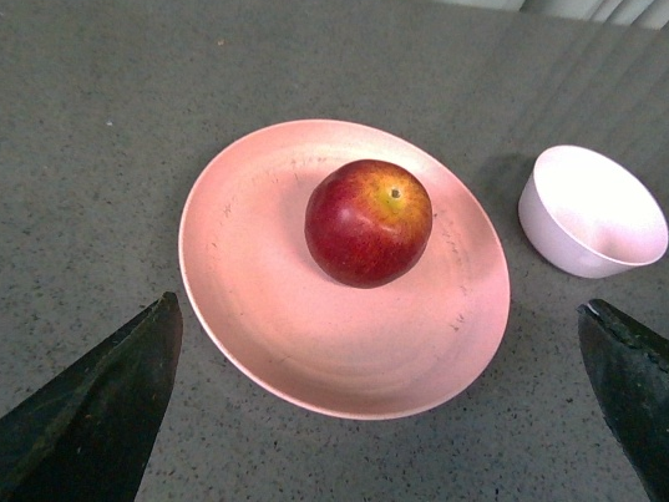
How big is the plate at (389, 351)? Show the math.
Physical size ≈ 21.6 cm
Edge pixels: (190, 193), (497, 346)
Size in pixels = √((497 - 190)² + (346 - 193)²) = 343 px
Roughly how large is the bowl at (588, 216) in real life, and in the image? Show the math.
Physical size ≈ 11.2 cm
Edge pixels: (527, 184), (663, 252)
Size in pixels = √((663 - 527)² + (252 - 184)²) = 152 px
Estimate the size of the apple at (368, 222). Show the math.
Physical size ≈ 7.9 cm
Edge pixels: (368, 160), (368, 287)
Size in pixels = 287 - 160 = 127 px
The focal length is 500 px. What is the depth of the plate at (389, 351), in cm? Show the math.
Depth = focal length · physical size / size in pixels = 500 · 21.6 / 343 = 31.5 cm
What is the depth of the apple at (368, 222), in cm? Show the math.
Depth = focal length · physical size / size in pixels = 500 · 7.9 / 127 = 31.1 cm
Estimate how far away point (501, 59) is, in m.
0.59
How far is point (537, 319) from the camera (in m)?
0.36
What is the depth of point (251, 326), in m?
0.30
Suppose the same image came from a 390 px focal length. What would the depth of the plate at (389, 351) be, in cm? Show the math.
Depth = focal length · physical size / size in pixels = 390 · 21.6 / 343 = 24.6 cm
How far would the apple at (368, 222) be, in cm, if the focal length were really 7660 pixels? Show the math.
Depth = focal length · physical size / size in pixels = 7660 · 7.9 / 127 = 476.5 cm
